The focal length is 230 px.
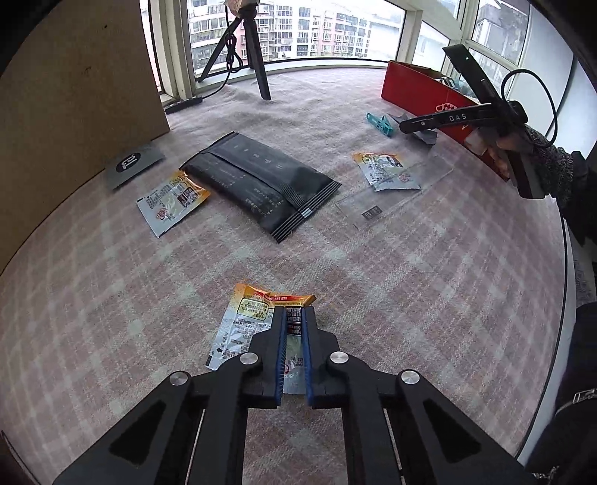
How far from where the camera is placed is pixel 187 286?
143mm

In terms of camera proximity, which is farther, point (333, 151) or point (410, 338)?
point (333, 151)

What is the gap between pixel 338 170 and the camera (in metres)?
0.214

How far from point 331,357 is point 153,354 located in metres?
0.114

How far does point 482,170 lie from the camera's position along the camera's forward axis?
0.258 meters

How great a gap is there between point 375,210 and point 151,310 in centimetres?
19.1

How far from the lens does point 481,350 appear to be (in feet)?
0.396

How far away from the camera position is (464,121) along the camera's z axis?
6.73 inches

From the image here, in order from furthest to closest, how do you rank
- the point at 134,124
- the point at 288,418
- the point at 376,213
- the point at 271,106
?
1. the point at 271,106
2. the point at 134,124
3. the point at 376,213
4. the point at 288,418

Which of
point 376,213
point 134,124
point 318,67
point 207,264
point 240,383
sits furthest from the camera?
point 318,67

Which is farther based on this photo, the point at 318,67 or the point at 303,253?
the point at 318,67

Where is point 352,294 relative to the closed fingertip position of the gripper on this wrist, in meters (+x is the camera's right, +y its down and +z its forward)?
(0.037, -0.008, 0.015)

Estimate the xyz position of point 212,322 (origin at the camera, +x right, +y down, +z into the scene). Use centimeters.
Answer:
(-5.2, 4.3, 13.1)

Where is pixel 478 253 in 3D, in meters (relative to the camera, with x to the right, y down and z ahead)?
(0.177, 0.001, 0.169)

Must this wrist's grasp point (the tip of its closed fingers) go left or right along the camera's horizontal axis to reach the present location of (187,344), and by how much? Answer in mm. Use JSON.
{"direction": "left", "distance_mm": 66}

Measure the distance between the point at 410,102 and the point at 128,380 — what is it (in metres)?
0.541

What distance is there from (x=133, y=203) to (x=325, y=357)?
0.220 m

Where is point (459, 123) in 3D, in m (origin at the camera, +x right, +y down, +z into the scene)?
(0.185, -0.146, 0.176)

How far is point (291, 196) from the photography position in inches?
6.98

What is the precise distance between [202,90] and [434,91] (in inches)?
17.18

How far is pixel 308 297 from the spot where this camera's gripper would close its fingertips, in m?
0.013

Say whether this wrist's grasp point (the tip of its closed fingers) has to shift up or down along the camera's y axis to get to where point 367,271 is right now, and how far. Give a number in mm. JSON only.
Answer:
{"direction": "up", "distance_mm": 22}

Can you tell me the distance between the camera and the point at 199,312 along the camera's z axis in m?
0.134

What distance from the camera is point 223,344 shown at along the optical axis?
0.405ft

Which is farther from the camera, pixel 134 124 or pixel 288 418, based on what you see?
pixel 134 124

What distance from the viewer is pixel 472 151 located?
28.5cm

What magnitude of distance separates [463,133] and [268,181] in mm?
363
